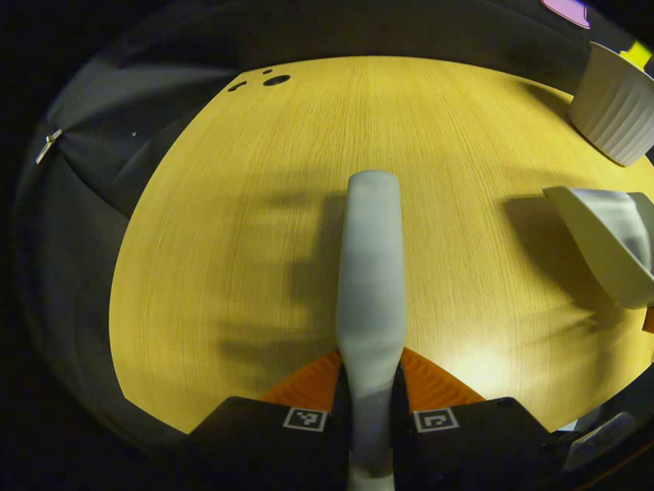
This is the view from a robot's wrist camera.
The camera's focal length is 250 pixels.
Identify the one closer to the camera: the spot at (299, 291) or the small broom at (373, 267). the small broom at (373, 267)
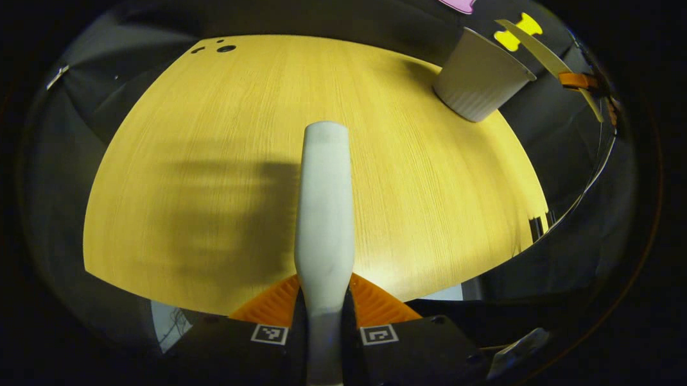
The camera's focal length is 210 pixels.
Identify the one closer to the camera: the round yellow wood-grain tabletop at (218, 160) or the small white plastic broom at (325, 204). the small white plastic broom
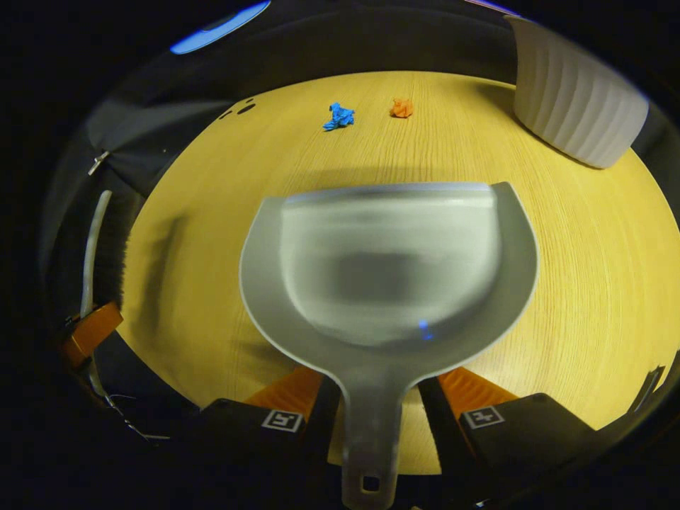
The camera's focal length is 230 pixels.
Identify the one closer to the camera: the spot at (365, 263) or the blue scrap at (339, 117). the spot at (365, 263)
